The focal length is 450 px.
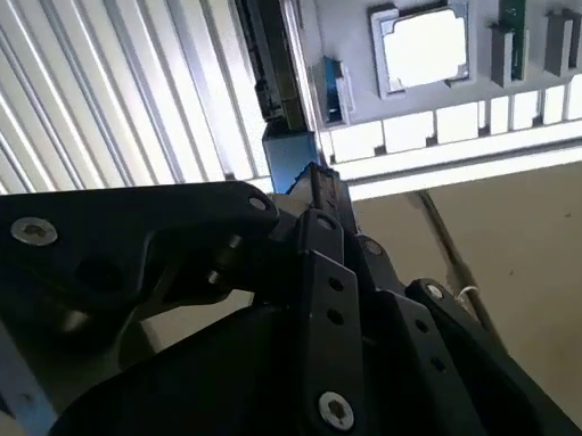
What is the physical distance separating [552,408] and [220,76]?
29.0cm

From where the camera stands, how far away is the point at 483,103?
32.1cm

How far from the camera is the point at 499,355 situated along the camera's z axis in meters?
0.100

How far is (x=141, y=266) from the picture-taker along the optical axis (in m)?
0.079

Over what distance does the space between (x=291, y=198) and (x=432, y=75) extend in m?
0.201

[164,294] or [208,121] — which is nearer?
[164,294]

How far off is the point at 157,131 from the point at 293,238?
0.266m

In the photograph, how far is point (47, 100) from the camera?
0.337 metres

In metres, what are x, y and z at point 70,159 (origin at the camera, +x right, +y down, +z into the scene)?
(-0.177, -0.047, 0.366)

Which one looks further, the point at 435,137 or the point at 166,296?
the point at 435,137

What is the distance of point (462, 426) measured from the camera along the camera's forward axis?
0.071m

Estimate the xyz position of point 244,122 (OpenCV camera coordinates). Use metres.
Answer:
(-0.035, -0.072, 0.341)

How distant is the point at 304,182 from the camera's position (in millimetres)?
154

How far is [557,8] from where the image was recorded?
10.89 inches

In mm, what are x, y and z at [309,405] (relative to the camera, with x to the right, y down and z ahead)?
(3, 26, 64)

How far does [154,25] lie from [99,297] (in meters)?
0.281

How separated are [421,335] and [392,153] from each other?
274 millimetres

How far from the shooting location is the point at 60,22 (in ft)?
1.001

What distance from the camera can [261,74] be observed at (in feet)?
0.536

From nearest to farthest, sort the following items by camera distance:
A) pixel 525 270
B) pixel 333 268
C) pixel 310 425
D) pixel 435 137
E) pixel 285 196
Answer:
1. pixel 310 425
2. pixel 333 268
3. pixel 285 196
4. pixel 435 137
5. pixel 525 270

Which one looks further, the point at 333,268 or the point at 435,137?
the point at 435,137

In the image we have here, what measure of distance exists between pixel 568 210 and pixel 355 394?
4.626 feet

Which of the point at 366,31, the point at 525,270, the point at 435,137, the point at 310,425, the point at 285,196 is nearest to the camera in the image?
the point at 310,425
